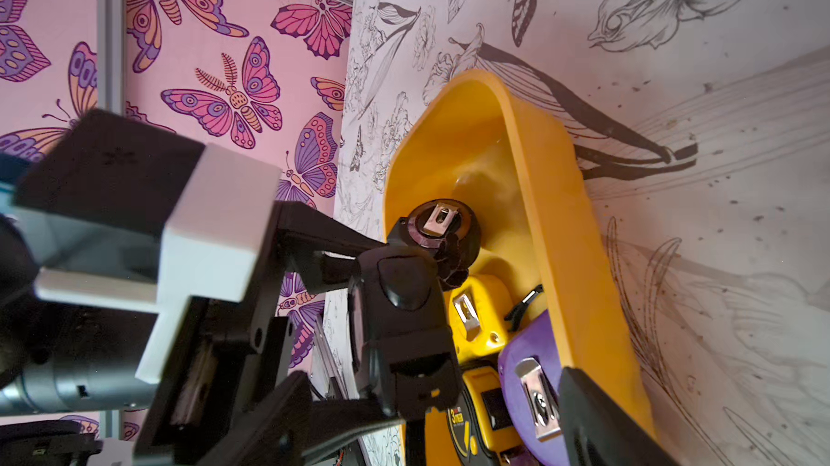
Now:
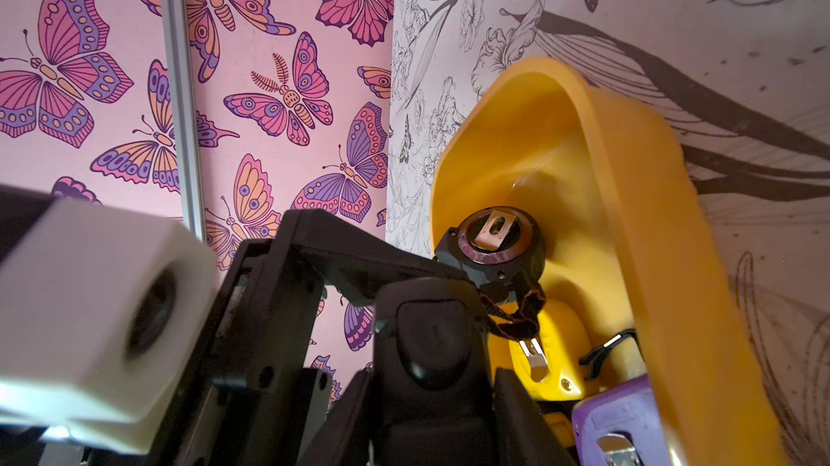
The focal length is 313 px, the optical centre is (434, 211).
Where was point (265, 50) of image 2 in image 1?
[213, 49]
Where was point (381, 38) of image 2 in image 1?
[337, 53]
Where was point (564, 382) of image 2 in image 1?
[493, 336]
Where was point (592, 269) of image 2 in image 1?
[515, 248]
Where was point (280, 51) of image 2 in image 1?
[230, 51]
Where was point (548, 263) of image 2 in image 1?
[482, 248]
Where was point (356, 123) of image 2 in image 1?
[306, 131]
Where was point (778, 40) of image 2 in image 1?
[627, 75]
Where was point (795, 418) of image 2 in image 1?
[639, 327]
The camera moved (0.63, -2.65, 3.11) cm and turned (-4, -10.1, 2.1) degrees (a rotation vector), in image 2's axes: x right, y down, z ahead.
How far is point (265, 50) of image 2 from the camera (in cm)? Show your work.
Match in image 1: (213, 49)
Lens distortion: small, but non-square pixels can throw off triangulation
Estimated depth ≈ 62.7 cm
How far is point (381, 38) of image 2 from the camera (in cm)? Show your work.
Match in image 1: (337, 53)
Lens distortion: small, but non-square pixels can throw off triangulation
Estimated depth ≈ 69.1 cm
